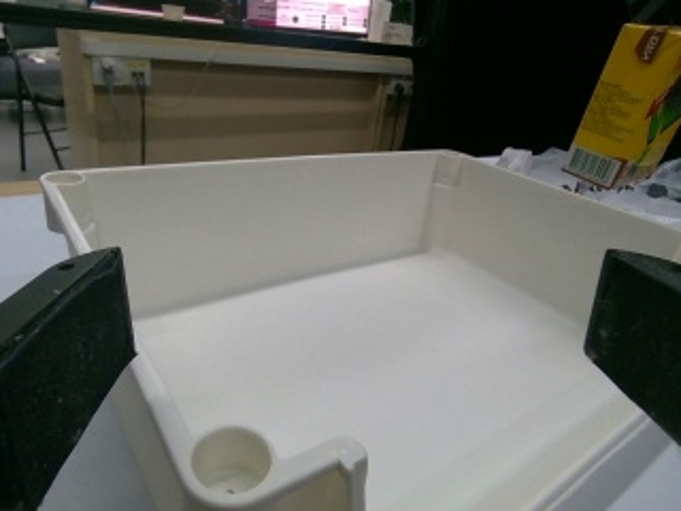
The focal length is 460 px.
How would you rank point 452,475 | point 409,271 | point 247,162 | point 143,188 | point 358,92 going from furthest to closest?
point 358,92 > point 409,271 > point 247,162 > point 143,188 > point 452,475

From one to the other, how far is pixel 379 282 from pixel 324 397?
0.401ft

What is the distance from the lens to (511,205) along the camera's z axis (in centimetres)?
33.8

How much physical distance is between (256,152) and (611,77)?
1.375 metres

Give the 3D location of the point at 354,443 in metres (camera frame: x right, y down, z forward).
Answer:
(0.003, 0.040, 0.099)

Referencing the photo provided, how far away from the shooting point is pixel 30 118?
8.088 ft

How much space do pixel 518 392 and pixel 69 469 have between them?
21.4 cm

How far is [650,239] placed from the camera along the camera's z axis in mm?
276

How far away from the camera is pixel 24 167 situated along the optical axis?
2.029m

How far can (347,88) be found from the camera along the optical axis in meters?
1.679

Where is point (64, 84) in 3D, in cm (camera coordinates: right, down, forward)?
(-89.4, -55.6, 143.5)

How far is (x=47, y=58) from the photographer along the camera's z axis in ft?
6.848

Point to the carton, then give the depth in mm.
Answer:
(637, 101), 343 mm

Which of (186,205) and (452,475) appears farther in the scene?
(186,205)

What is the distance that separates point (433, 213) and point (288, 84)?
4.356ft

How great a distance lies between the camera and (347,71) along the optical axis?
1630 millimetres

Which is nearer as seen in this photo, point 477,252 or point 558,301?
point 558,301

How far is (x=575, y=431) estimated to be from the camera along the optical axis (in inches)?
8.92
